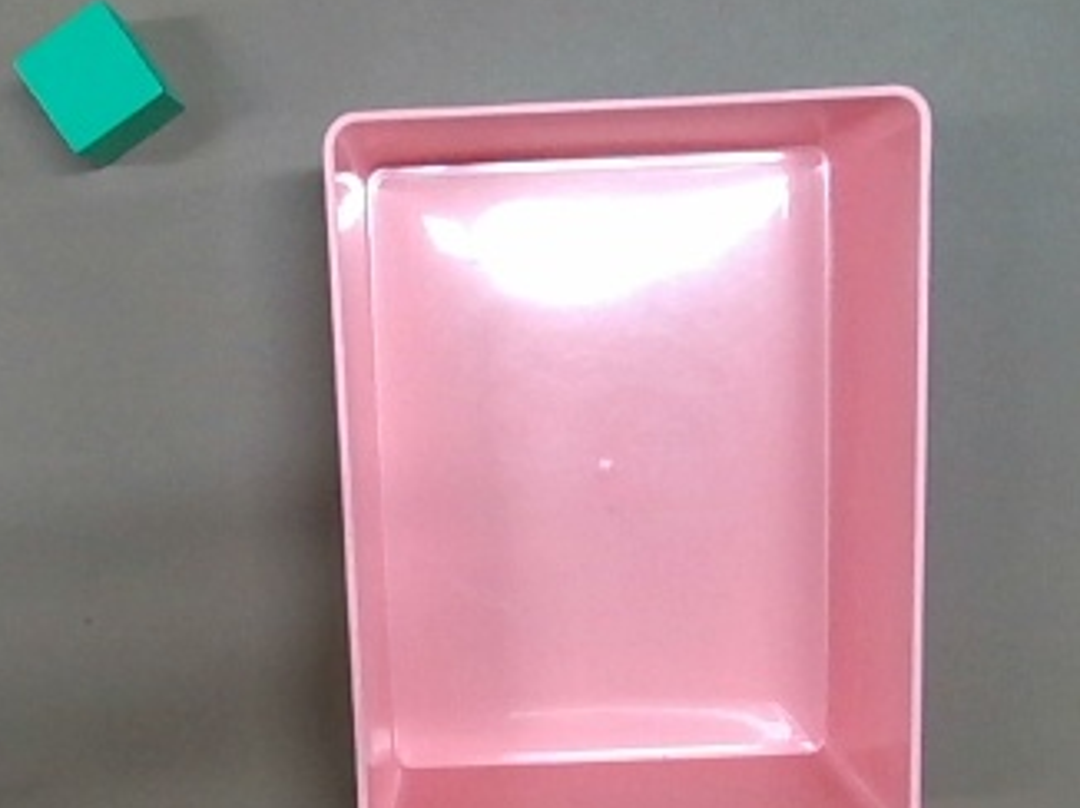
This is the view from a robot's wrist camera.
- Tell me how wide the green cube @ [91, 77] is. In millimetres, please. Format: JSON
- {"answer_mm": 51}
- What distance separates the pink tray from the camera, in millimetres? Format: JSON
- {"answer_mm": 616}
